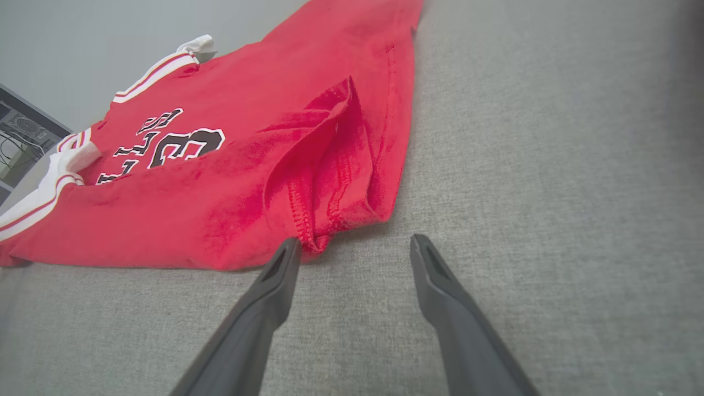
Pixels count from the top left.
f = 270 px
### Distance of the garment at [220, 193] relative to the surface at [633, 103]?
approx. 20.0 cm

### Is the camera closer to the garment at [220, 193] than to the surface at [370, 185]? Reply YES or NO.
NO

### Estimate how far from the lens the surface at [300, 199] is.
approx. 12.3 cm

